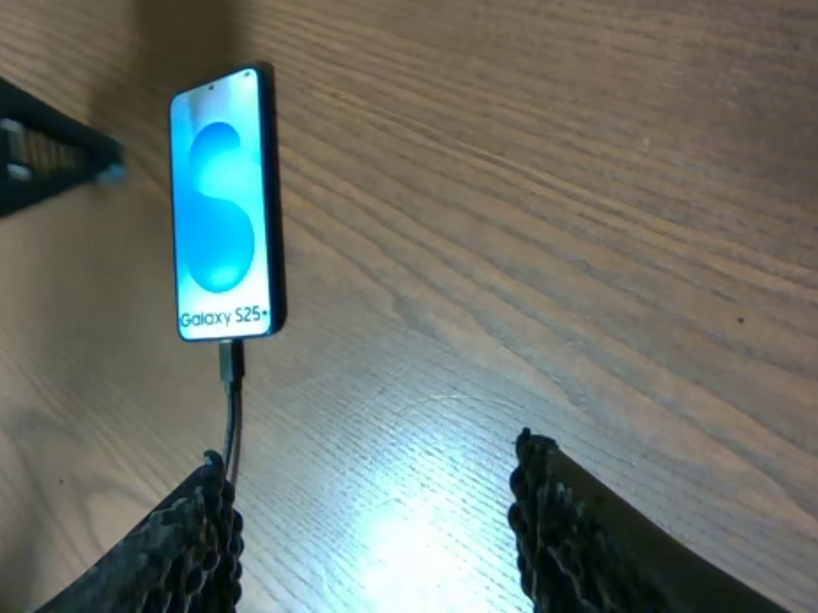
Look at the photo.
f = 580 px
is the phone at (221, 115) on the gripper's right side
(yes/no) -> No
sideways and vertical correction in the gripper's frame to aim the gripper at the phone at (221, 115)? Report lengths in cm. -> 8.1 cm left, then 2.5 cm up
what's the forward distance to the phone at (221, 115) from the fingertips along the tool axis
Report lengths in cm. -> Approximately 28.0 cm
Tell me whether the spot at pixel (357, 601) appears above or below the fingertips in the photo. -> Below
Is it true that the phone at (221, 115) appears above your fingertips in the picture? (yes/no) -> Yes
